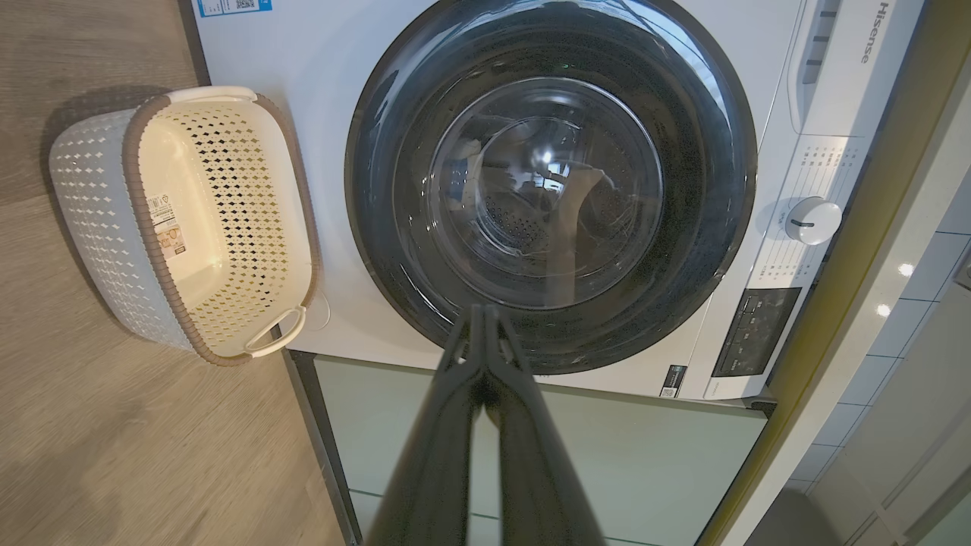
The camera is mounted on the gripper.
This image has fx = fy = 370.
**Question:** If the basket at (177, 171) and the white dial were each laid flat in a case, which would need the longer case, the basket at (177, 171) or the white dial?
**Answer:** the basket

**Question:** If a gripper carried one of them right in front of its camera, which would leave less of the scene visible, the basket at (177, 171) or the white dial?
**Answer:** the basket

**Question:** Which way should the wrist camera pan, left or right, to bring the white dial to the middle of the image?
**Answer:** right

